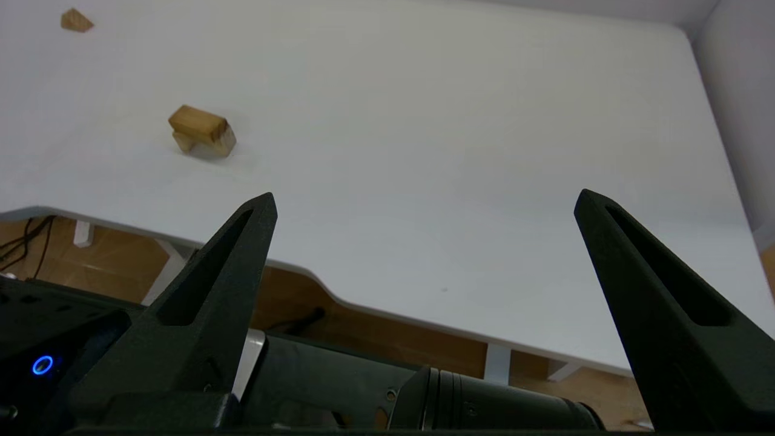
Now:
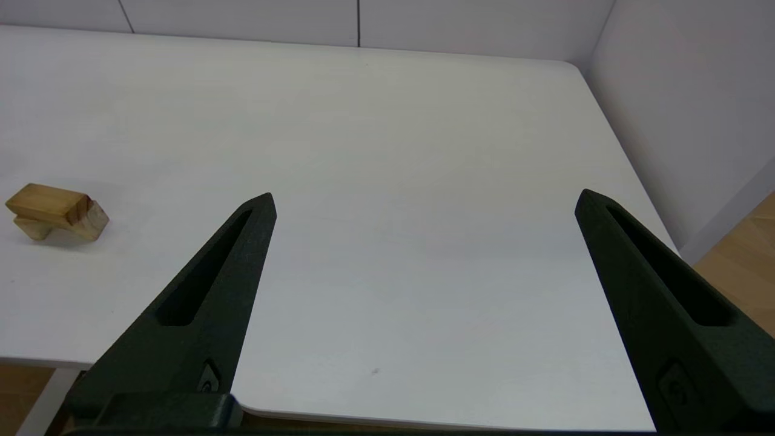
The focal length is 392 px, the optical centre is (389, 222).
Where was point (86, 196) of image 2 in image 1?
[224, 120]
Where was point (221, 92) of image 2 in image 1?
[325, 36]
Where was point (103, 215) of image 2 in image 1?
[233, 137]
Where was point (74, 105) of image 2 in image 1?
[205, 40]
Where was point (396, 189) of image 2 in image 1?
[476, 140]
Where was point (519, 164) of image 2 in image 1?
[597, 129]
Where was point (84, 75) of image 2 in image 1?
[211, 13]
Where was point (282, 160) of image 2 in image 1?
[376, 104]
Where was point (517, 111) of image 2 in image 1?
[607, 75]
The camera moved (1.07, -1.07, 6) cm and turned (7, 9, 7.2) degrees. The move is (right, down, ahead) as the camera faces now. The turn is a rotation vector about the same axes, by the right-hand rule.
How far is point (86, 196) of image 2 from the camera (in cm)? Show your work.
Match in image 1: (224, 120)
Lens distortion: small
Without the rotation = (224, 120) rotated by (-7, -9, -7.2) degrees = (141, 190)
Parallax in x = 141 - 86 = 55 px
Pixels from centre = 141 - 389 = -248 px
Depth = (focal length * move right - pixels from centre * move ahead) / parallax = (392 * 1.07 - (-248) * 6) / 55 = (419.44 - (-1488)) / 55 = 1907.44 / 55 = 34.7 cm
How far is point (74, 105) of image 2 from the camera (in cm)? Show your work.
Match in image 1: (205, 40)
Lens distortion: small
Without the rotation = (205, 40) rotated by (-7, -9, -7.2) degrees = (114, 110)
Parallax in x = 114 - 74 = 40 px
Pixels from centre = 114 - 389 = -275 px
Depth = (focal length * move right - pixels from centre * move ahead) / parallax = (392 * 1.07 - (-275) * 6) / 40 = (419.44 - (-1650)) / 40 = 2069.44 / 40 = 51.7 cm
